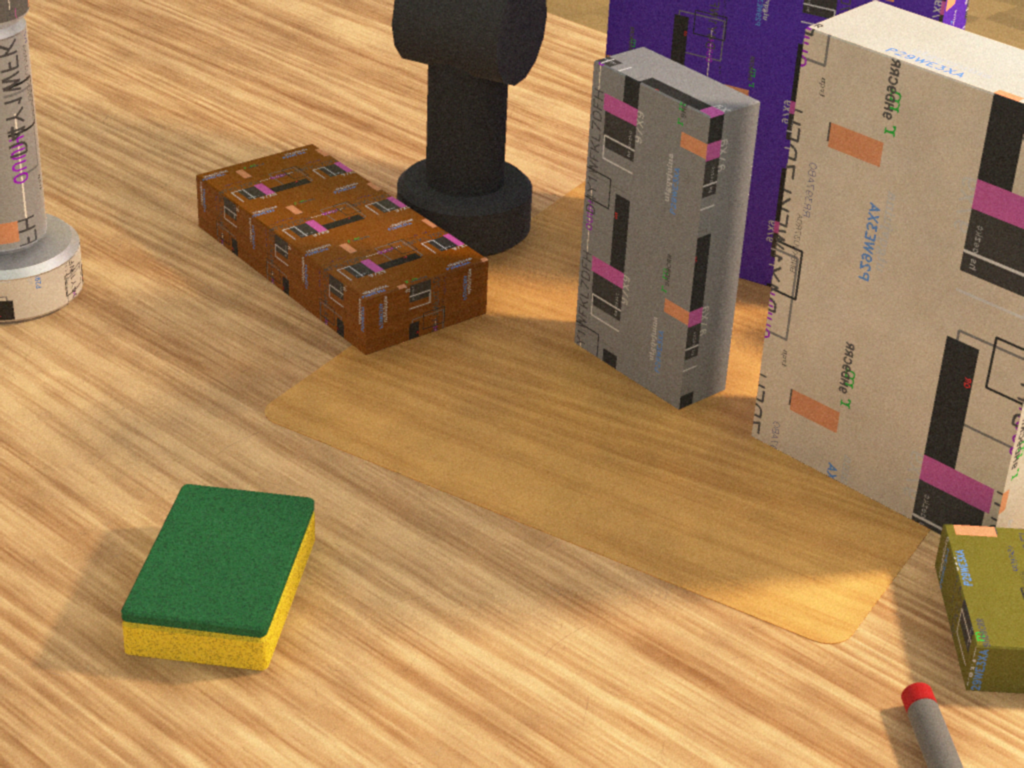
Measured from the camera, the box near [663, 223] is 0.98 metres away.
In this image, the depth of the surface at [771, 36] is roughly 1.06 metres.
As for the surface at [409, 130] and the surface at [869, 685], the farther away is the surface at [409, 130].
